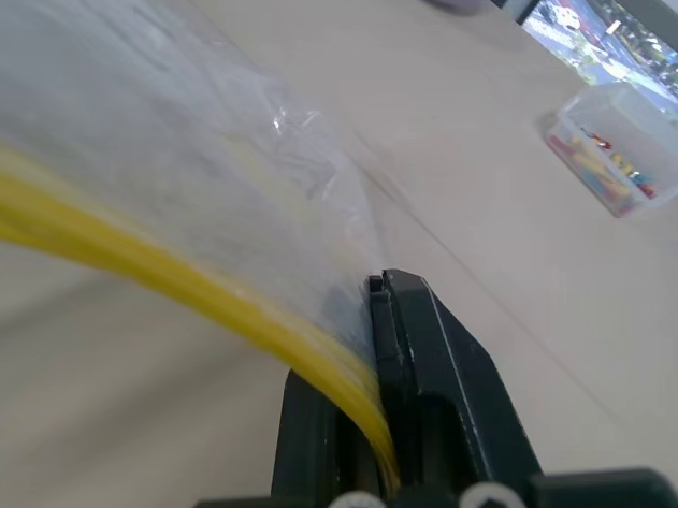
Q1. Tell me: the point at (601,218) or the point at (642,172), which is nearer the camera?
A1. The point at (601,218).

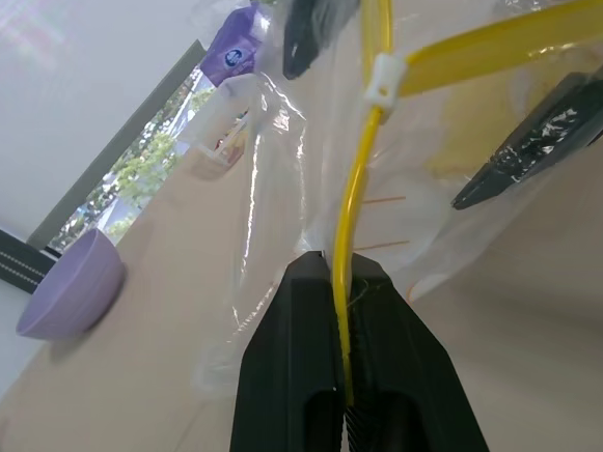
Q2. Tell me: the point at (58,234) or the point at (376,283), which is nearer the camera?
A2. The point at (376,283).

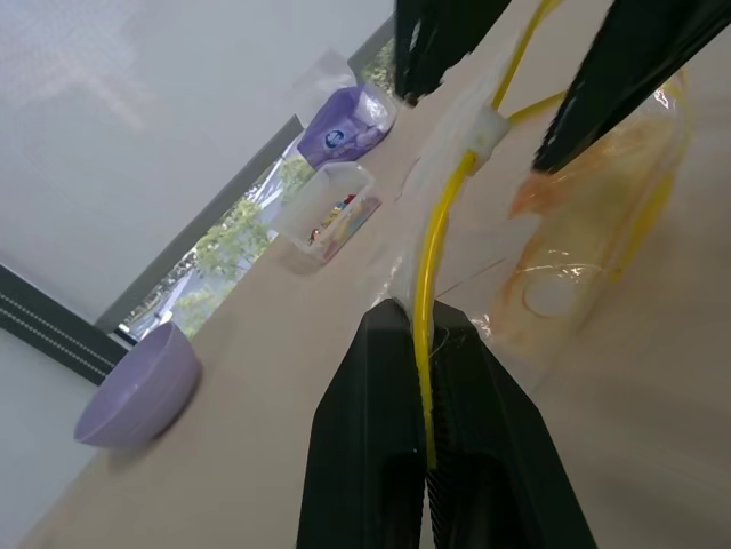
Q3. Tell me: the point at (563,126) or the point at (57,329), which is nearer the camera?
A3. The point at (563,126).

